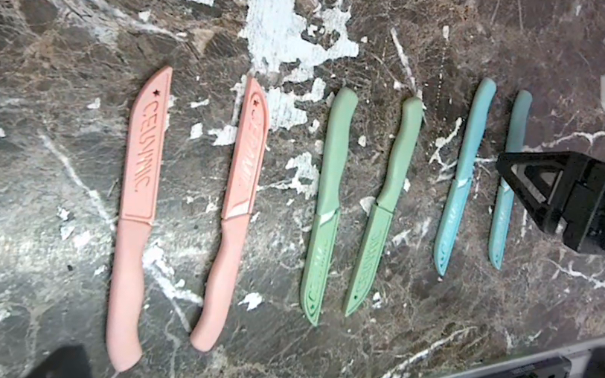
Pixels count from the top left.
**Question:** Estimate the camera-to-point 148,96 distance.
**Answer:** 28.1 cm from the camera.

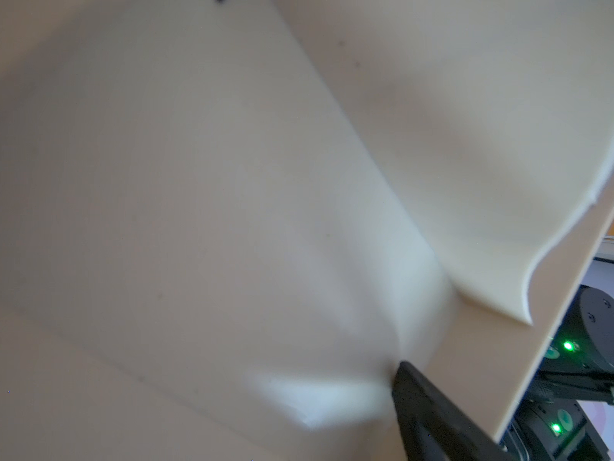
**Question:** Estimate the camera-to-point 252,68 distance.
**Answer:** 5.9 cm from the camera.

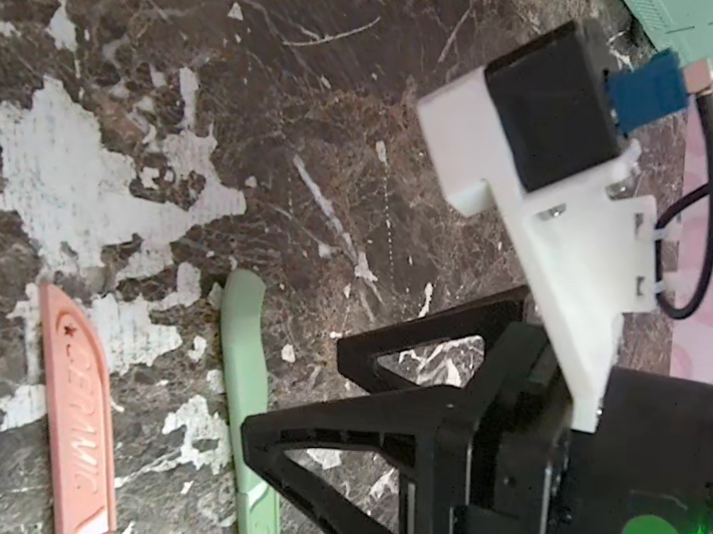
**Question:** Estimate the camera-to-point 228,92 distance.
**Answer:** 29.1 cm from the camera.

